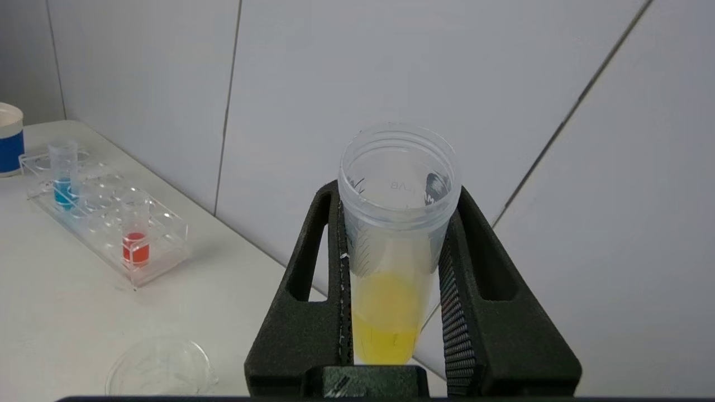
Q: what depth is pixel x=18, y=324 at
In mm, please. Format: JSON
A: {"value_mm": 402}
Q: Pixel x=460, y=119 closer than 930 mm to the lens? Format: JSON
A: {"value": true}
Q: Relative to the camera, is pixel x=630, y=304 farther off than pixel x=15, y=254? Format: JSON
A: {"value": false}
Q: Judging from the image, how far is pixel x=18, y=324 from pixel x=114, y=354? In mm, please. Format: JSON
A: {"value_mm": 108}
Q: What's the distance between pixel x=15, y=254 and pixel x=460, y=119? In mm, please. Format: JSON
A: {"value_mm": 574}
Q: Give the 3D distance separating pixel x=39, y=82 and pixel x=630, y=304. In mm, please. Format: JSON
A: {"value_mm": 1059}
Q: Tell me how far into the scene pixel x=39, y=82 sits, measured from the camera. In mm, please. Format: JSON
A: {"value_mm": 732}
